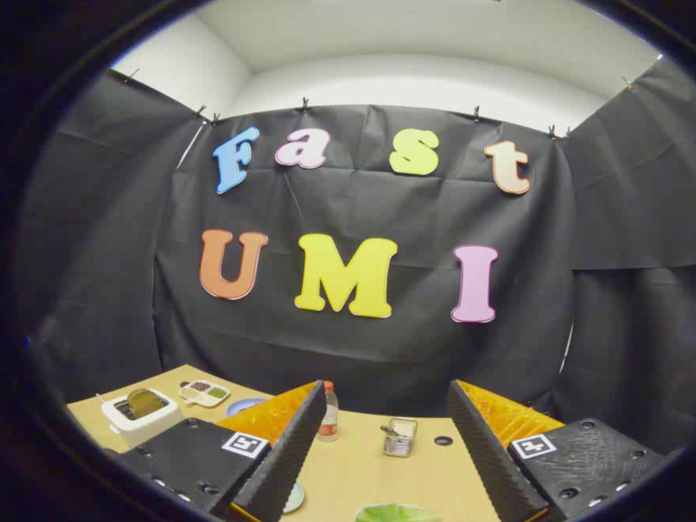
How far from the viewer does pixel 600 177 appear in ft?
1.694

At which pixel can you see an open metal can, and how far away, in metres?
[400, 437], 0.472 metres

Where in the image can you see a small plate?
(293,497)

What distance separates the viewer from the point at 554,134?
744 mm

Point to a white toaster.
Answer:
[138,415]

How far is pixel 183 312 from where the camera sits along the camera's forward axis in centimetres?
94.3

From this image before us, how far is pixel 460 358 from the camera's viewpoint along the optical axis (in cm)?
78.7

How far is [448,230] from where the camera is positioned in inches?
33.21

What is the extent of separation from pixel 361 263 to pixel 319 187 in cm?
37.4

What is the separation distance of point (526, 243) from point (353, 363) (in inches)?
31.77

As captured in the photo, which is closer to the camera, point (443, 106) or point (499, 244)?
point (499, 244)

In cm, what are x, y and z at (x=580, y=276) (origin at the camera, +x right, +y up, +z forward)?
(84.4, -5.5, 64.9)

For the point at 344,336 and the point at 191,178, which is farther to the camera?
the point at 191,178

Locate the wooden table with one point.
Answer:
(361, 475)

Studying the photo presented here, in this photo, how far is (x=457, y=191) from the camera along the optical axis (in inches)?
33.44

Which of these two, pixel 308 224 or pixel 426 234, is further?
pixel 308 224

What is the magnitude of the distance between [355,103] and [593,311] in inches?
54.03

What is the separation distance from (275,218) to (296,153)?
332 millimetres

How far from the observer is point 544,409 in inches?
24.19

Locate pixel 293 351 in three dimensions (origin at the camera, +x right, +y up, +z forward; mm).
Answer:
(-219, -386, 902)

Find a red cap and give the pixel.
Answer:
(329, 386)

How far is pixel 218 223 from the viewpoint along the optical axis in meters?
1.001
